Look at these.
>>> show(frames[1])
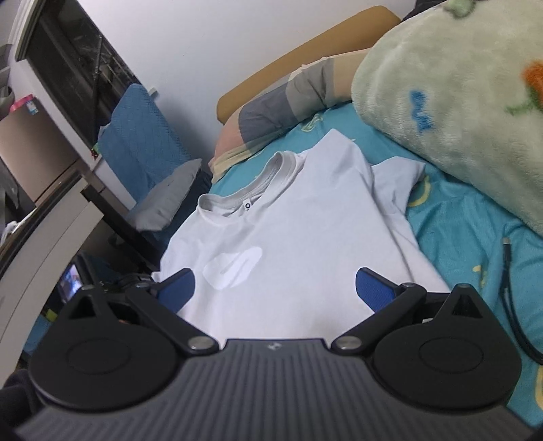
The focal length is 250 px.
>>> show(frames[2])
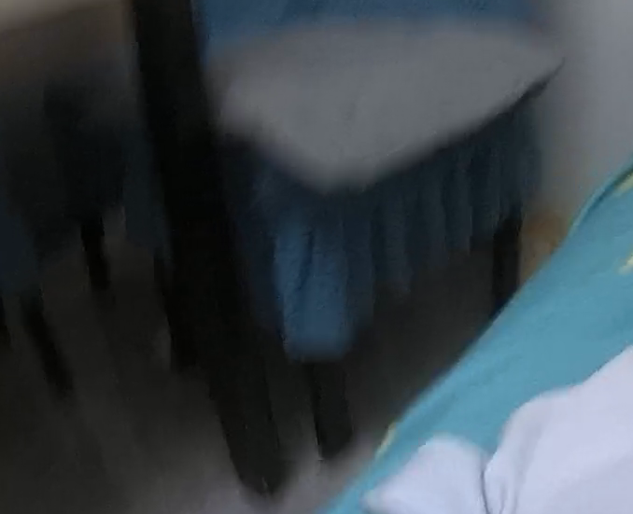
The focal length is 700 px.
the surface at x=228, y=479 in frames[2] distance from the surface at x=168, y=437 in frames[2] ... 130 mm.
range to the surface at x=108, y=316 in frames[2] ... 1242 mm.
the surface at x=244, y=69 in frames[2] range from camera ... 731 mm.
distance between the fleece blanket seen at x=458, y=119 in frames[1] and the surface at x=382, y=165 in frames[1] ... 127 mm.
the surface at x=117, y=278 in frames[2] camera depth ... 1375 mm.
